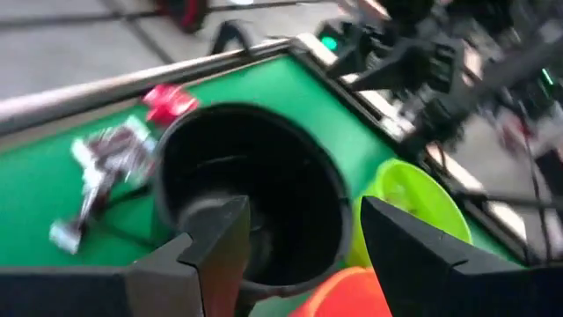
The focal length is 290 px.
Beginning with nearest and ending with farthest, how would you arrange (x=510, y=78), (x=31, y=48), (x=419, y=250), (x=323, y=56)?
1. (x=419, y=250)
2. (x=510, y=78)
3. (x=323, y=56)
4. (x=31, y=48)

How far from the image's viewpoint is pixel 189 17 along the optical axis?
1.908m

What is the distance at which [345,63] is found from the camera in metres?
0.366

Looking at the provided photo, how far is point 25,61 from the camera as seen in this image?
1.332m

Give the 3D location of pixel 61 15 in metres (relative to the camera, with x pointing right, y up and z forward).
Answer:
(-1.261, 0.827, 1.603)

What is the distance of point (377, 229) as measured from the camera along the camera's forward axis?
0.291 ft

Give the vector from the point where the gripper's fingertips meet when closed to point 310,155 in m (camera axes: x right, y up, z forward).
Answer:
(0.018, 0.025, 0.188)

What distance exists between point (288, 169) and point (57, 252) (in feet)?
0.747

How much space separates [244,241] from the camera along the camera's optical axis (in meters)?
0.094

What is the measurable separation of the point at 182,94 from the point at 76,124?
130mm

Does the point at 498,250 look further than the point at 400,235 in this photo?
Yes

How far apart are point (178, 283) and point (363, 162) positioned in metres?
0.535

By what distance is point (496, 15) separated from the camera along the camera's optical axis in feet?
1.162

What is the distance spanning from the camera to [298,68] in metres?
0.660

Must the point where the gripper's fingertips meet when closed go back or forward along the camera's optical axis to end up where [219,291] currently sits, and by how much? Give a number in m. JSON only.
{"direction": "back", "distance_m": 0.039}

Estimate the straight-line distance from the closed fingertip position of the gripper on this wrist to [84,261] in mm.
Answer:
255

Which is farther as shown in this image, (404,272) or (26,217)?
(26,217)

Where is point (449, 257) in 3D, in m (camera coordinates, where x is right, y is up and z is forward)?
(0.036, -0.021, 0.061)

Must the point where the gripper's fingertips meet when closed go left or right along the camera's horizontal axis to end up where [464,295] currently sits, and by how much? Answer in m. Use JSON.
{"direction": "right", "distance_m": 0.024}

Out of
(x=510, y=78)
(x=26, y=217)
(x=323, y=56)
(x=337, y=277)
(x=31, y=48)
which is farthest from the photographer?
(x=31, y=48)

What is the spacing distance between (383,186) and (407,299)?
0.325 metres

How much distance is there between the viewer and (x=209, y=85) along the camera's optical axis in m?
0.483

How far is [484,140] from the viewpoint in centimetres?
349.0

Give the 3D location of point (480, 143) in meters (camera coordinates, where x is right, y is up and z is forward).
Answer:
(2.343, 0.203, 3.352)

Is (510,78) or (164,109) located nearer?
(164,109)

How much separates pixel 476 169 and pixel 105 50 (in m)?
3.323

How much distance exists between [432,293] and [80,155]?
1.169 ft
